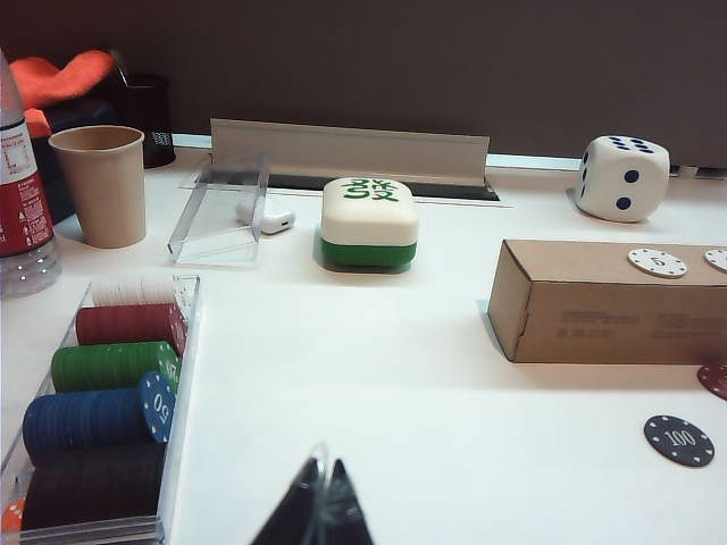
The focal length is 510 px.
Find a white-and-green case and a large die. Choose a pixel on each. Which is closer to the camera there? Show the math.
White-and-green case: pixel (368, 221), depth ≈ 43.6 cm
Large die: pixel (623, 176), depth ≈ 58.1 cm
Compare the depths: 43.6 < 58.1
Answer: white-and-green case
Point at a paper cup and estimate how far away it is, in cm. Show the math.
Location: (99, 185)
Opposite edges: (95, 126), (99, 247)
Span in the image = √((99 - 95)² + (247 - 126)²) = 121 px
True span ≈ 10.8 cm
Distance from the camera = focal length × true span / span in the image = 510 × 10.8 / 121 = 45.5 cm
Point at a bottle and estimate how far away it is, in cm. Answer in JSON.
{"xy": [17, 192], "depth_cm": 36.0}
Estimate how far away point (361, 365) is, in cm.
35.3
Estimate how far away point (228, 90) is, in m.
0.692
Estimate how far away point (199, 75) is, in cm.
68.1
